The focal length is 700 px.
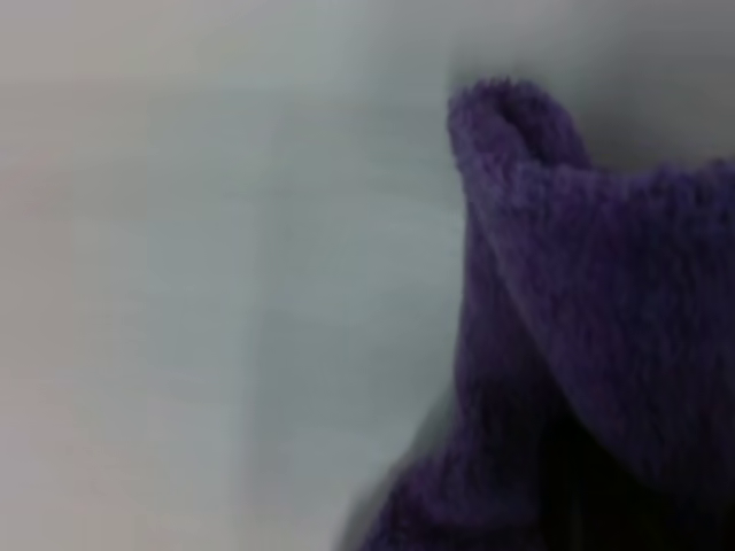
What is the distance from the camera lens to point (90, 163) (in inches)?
4.48

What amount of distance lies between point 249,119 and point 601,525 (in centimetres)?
7.7

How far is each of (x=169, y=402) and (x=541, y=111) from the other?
78mm

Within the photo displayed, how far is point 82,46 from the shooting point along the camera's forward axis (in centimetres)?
11.1

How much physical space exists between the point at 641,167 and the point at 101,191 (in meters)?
0.09

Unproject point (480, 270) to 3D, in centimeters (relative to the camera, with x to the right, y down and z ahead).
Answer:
(1.9, -0.2, 11.1)

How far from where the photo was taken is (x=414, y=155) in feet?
0.36

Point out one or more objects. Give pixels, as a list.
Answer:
- rag (575,343)

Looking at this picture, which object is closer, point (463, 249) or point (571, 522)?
point (571, 522)

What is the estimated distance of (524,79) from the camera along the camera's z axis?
0.11m

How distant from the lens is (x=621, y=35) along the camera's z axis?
0.10 m

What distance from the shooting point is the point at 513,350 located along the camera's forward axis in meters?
0.11

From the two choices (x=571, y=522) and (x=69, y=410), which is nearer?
(x=571, y=522)

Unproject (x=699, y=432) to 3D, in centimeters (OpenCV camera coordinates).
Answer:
(4.8, 2.1, 9.9)

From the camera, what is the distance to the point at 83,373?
121 mm

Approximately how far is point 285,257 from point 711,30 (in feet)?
0.24

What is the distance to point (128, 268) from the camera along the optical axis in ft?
0.38
